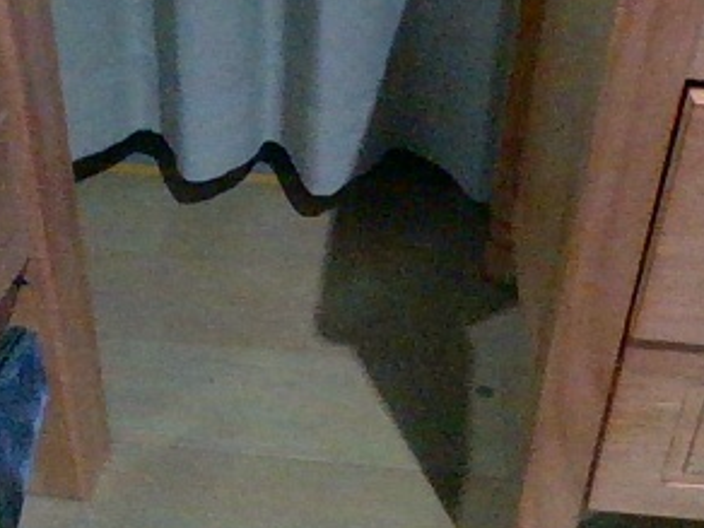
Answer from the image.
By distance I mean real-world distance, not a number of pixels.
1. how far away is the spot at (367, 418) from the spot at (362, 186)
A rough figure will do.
approximately 35cm
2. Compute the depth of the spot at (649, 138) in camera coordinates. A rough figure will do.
approximately 43cm
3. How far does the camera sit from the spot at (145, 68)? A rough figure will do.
approximately 101cm
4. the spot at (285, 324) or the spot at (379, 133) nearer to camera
the spot at (285, 324)
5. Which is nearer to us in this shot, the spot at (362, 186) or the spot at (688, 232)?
the spot at (688, 232)
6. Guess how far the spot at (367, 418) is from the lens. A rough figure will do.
approximately 79cm
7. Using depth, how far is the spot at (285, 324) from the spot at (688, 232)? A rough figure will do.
approximately 48cm
